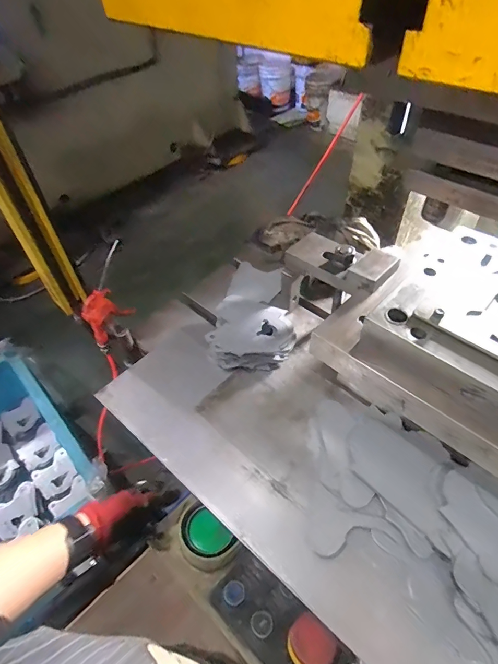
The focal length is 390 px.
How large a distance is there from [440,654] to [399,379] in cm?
31.2

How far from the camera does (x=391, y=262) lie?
635mm

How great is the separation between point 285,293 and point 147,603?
1.803 feet

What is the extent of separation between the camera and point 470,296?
20.68 inches

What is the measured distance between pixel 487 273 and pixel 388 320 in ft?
0.60

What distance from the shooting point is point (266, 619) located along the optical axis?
1.676 feet

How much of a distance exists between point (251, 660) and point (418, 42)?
64.8cm

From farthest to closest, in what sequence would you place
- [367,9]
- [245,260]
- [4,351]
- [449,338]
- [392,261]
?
[4,351], [245,260], [392,261], [449,338], [367,9]

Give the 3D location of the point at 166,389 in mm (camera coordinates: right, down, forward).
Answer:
(-145, 101, 678)

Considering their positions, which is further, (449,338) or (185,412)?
(185,412)

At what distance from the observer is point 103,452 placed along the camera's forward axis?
3.676 feet

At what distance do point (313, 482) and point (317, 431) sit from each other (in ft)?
0.25

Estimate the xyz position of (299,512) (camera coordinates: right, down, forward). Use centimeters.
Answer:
(6.9, 24.8, 53.1)

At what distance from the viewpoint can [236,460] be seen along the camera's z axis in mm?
604

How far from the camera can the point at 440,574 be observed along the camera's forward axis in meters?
0.46

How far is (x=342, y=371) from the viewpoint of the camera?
57.0cm

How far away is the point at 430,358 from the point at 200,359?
397mm

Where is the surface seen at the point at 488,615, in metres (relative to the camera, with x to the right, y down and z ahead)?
(0.268, 0.317, 0.432)

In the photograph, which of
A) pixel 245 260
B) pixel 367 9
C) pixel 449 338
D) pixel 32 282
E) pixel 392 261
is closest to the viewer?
pixel 367 9

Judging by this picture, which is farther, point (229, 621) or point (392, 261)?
point (392, 261)

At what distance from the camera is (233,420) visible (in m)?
0.64

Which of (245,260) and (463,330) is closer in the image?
(463,330)

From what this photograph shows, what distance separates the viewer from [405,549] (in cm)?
48.4
